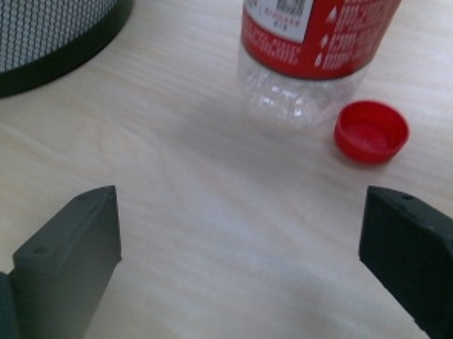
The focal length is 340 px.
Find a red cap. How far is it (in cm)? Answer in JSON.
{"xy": [370, 131], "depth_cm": 17.2}
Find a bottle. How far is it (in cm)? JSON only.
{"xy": [310, 39], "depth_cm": 13.0}
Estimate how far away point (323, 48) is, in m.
0.133
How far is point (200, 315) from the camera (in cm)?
13.3
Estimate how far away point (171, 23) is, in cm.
22.9
